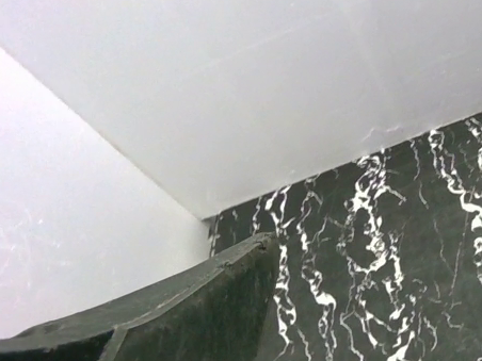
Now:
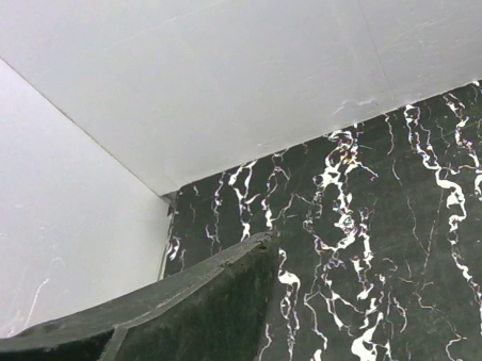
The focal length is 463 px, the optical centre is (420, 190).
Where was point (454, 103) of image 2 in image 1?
[476, 128]
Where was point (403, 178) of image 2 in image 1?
[430, 202]
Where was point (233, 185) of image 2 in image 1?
[269, 210]
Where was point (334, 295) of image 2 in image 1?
[368, 315]
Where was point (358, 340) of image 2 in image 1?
[392, 357]
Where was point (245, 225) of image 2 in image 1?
[283, 248]
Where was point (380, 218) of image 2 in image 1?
[409, 241]
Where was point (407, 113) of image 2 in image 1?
[432, 138]
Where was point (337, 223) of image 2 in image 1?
[368, 245]
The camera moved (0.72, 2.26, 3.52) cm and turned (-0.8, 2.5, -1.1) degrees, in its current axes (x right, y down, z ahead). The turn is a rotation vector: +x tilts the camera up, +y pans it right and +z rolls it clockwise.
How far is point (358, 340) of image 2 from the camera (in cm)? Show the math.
In image 1: (392, 357)
Lens distortion: small
Without the rotation = (392, 357) rotated by (0.8, -2.5, 1.1) degrees = (369, 350)
Shift in x = 369 − 358 = 11 px
Pixels from centre = 369 − 420 = -51 px
Depth = (focal length × move right − pixels from centre × move ahead) ÷ shift = (463 × 0.72 − (-51) × 3.52) ÷ 11 = (333.36 − (-179.52)) ÷ 11 = 512.88 ÷ 11 = 46.6 cm
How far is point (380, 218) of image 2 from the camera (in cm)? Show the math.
In image 1: (409, 241)
Lens distortion: small
Without the rotation = (409, 241) rotated by (0.8, -2.5, 1.1) degrees = (388, 234)
Shift in y = 234 − 218 = 16 px
Pixels from centre = 234 − 190 = 44 px
Depth = (focal length × move down − pixels from centre × move ahead) ÷ shift = (463 × 2.26 − 44 × 3.52) ÷ 16 = (1046.38 − 154.88) ÷ 16 = 891.5 ÷ 16 = 55.7 cm
